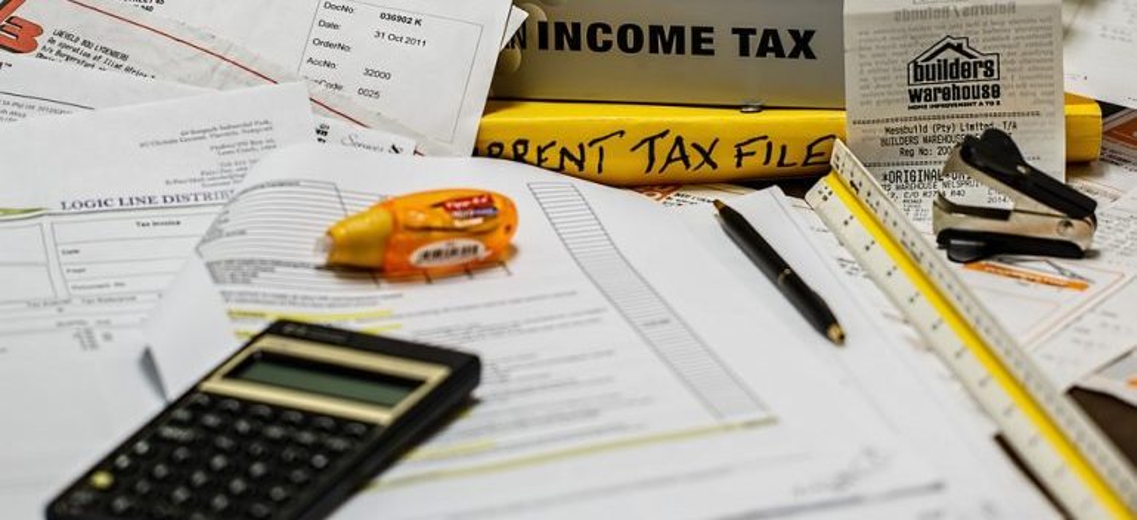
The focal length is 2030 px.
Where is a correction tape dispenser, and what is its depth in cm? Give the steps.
Position in the image: (426, 232)
Endpoints: (319, 245), (516, 222)
Size in the image = √((516 − 319)² + (245 − 222)²) = 198 px
Actual size ≈ 7.6 cm
Depth = focal length × actual size / size in the image = 2030 × 7.6 / 198 = 77.9 cm
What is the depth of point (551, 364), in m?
0.724
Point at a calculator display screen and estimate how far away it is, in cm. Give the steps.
Position in the image: (324, 378)
Endpoints: (236, 367), (414, 390)
Size in the image = √((414 − 236)² + (390 − 367)²) = 179 px
Actual size ≈ 6.2 cm
Depth = focal length × actual size / size in the image = 2030 × 6.2 / 179 = 70.3 cm
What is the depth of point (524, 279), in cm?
77.9
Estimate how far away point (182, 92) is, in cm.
88.0
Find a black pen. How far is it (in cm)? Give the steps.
Position in the image: (780, 274)
Endpoints: (715, 201), (843, 343)
Size in the image = √((843 − 715)² + (343 − 201)²) = 191 px
Actual size ≈ 7.4 cm
Depth = focal length × actual size / size in the image = 2030 × 7.4 / 191 = 78.6 cm
